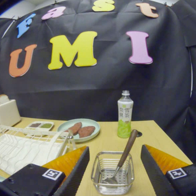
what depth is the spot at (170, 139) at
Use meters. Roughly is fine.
0.33 m
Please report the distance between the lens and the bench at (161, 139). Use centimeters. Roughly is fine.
35 cm
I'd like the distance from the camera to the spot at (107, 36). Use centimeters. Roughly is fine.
61 cm
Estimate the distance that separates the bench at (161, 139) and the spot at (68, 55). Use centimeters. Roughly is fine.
77 cm
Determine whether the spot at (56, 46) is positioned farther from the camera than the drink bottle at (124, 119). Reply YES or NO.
YES
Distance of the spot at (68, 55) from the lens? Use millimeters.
659 mm
